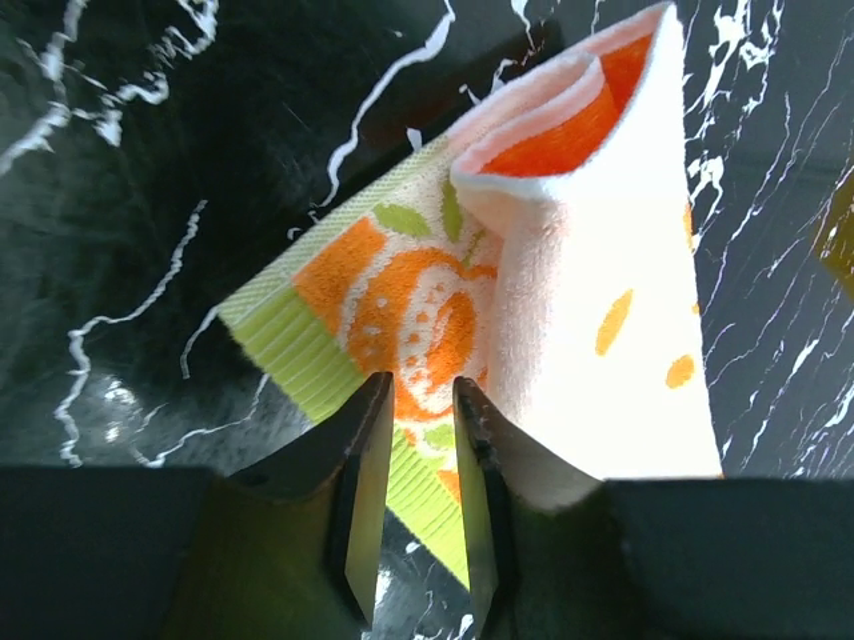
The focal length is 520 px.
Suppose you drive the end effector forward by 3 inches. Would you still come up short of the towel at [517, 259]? No.
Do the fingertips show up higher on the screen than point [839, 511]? Yes.
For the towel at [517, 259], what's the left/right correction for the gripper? My estimate is 1.1 inches to the right.
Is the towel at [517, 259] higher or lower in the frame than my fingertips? The towel at [517, 259] is higher in the frame.
